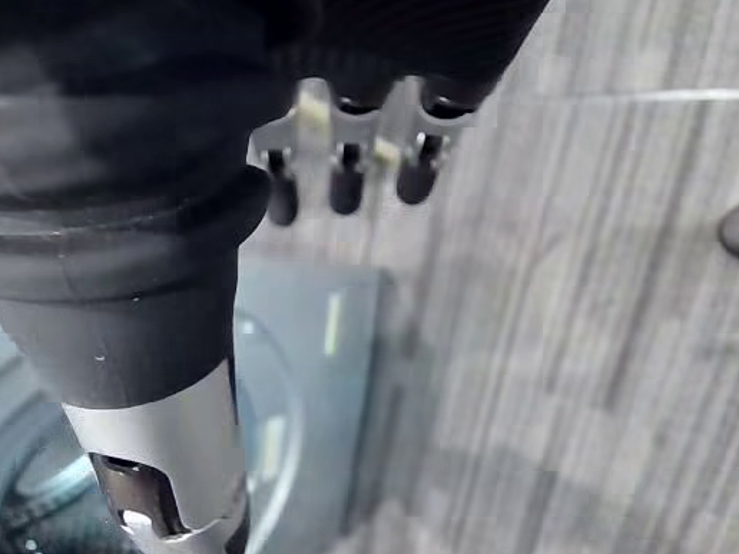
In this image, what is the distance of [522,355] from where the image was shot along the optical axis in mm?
705

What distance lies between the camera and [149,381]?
62 millimetres

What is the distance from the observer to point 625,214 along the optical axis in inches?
24.06

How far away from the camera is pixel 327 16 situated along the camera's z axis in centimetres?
6.2

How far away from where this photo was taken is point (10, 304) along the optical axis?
0.051m

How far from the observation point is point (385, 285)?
73.0 cm

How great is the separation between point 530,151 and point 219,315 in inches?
27.57

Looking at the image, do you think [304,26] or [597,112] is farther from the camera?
[597,112]

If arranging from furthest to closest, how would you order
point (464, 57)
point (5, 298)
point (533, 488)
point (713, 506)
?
1. point (533, 488)
2. point (713, 506)
3. point (464, 57)
4. point (5, 298)

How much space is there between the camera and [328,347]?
2.052 ft

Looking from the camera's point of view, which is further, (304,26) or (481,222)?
(481,222)

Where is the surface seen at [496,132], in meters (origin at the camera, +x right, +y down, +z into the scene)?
(0.204, -0.235, 0.716)

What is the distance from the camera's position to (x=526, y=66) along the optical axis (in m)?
0.682

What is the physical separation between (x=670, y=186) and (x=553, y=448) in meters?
0.409

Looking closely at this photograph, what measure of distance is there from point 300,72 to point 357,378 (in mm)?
658

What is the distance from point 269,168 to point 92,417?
0.408ft

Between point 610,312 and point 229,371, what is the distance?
660mm

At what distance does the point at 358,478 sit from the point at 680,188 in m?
0.644

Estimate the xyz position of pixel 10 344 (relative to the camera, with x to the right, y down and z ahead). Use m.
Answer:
(-0.287, 0.054, 0.329)

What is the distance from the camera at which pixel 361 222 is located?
0.898 m

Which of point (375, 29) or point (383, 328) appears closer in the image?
point (375, 29)

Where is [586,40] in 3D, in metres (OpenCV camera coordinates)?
(0.304, -0.334, 0.629)

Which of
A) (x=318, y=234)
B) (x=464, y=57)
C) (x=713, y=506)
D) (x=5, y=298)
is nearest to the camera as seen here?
(x=5, y=298)
